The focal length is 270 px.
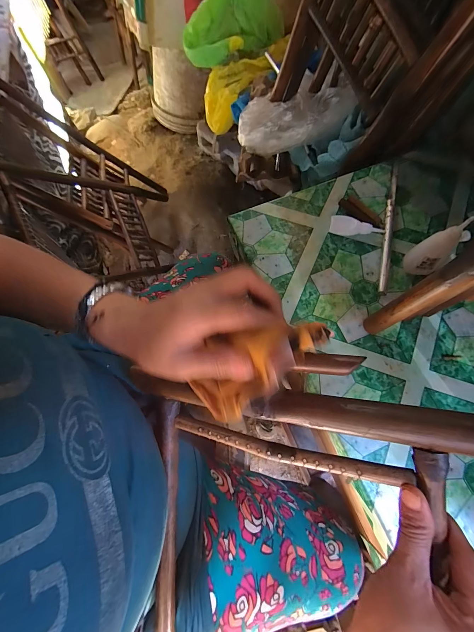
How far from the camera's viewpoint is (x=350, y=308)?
0.380 m

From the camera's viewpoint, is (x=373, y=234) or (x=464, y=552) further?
(x=373, y=234)

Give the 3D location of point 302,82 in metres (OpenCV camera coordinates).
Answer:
(0.143, -0.509, 0.599)

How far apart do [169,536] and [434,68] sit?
0.659 m

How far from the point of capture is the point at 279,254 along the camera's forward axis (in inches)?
16.06

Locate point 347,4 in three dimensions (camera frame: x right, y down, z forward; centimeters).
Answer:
(16.8, -47.1, 41.5)

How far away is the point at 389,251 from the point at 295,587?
0.479 metres

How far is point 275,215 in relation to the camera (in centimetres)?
43.1

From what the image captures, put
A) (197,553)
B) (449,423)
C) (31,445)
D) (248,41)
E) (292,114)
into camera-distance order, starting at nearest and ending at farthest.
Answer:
(31,445)
(449,423)
(197,553)
(292,114)
(248,41)

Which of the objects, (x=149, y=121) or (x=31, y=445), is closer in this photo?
(x=31, y=445)

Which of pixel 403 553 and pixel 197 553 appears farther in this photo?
pixel 197 553

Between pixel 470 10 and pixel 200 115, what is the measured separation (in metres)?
1.009

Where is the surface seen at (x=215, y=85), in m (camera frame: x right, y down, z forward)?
(-0.056, -0.617, 0.732)

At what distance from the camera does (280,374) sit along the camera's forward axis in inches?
7.21

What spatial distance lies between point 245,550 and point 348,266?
0.408 m

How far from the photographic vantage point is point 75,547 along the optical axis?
0.165m

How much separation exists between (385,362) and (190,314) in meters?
0.278

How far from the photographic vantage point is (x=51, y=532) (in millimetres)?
160

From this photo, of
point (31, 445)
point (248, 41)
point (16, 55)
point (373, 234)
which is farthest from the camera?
point (16, 55)

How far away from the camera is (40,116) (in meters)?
0.698

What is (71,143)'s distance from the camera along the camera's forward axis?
78.3cm

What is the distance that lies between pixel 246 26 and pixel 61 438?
0.994 metres

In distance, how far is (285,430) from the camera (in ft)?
2.764
